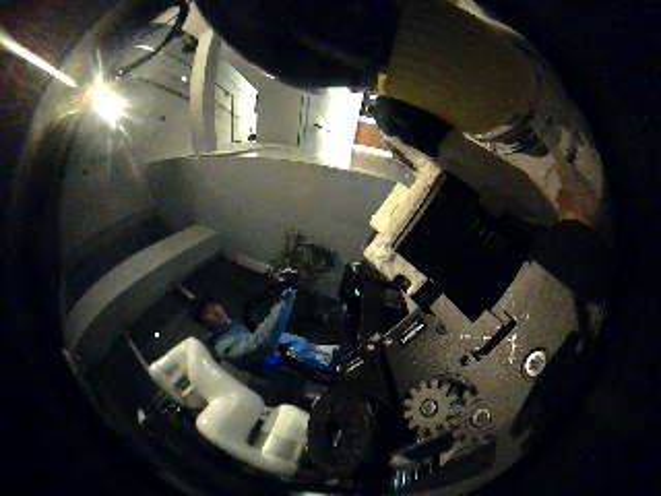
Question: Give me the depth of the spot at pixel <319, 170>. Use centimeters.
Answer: 166 cm

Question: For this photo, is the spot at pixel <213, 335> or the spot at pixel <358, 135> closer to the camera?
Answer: the spot at pixel <213, 335>

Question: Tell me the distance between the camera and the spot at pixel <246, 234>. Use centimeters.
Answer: 236 cm

